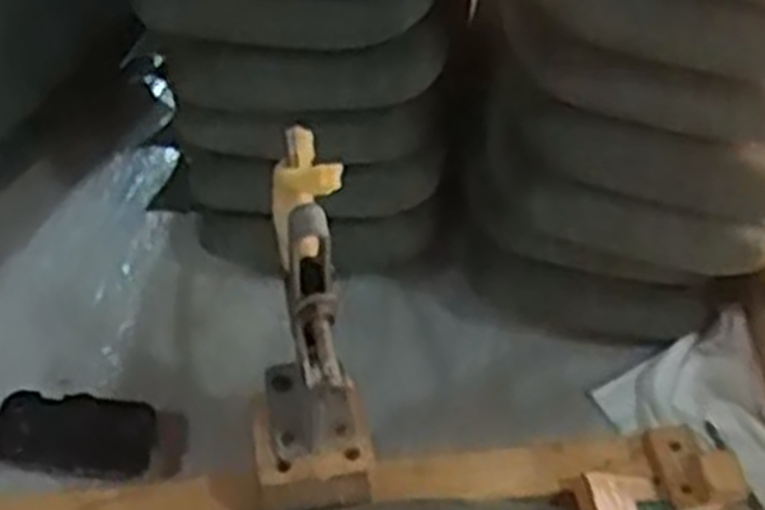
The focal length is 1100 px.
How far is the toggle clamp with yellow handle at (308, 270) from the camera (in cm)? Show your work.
Edges: (295, 125), (314, 454)
Physical span ≈ 17.6 cm
Span in pixels = √((314 - 295)² + (454 - 125)²) = 330 px
Depth = focal length × physical span / span in pixels = 1100 × 17.6 / 330 = 58.7 cm
